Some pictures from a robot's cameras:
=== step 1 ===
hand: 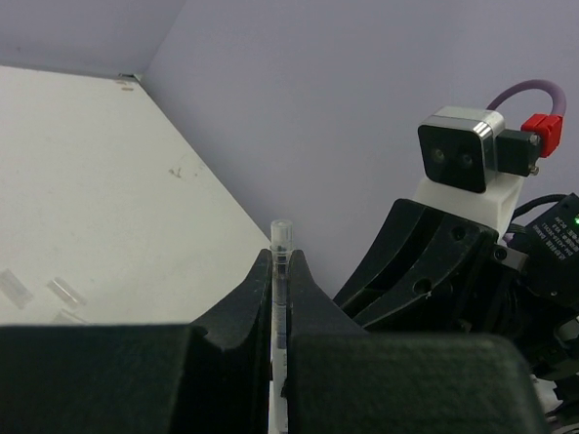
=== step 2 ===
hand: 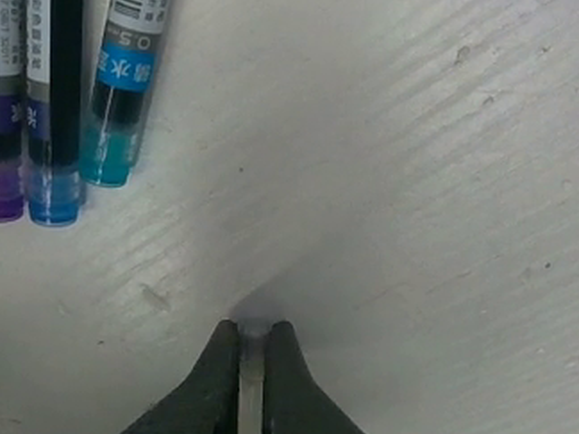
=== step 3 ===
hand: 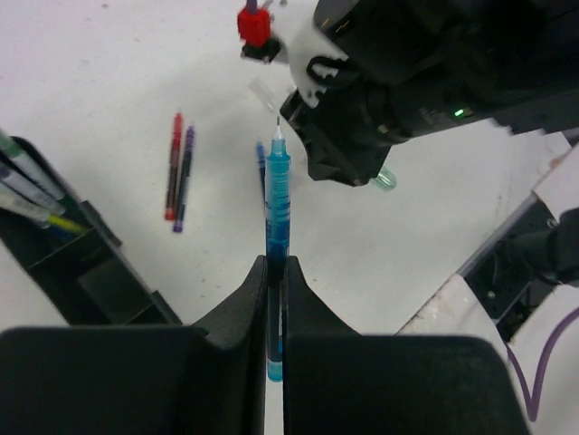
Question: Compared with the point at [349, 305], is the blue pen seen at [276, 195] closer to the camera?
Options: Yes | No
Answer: Yes

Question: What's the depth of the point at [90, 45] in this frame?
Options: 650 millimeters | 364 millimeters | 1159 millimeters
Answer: 364 millimeters

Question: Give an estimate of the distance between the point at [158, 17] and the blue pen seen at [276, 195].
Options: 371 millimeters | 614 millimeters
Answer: 371 millimeters

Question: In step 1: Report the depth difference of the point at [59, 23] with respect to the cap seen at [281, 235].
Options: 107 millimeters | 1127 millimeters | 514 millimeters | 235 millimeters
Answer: 514 millimeters

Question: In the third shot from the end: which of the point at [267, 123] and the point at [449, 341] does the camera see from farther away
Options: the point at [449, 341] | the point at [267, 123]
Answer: the point at [267, 123]

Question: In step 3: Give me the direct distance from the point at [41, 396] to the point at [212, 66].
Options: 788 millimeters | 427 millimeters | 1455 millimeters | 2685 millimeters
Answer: 427 millimeters

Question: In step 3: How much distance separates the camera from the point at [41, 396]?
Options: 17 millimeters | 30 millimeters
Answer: 30 millimeters

